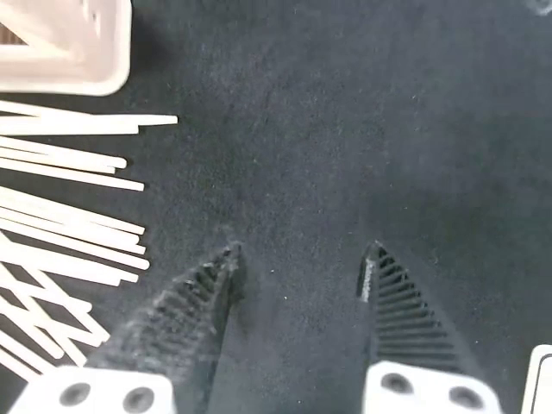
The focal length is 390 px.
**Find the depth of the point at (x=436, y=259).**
24.6 cm

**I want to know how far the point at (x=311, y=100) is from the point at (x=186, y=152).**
8.5 cm

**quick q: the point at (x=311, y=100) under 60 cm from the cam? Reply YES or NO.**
YES

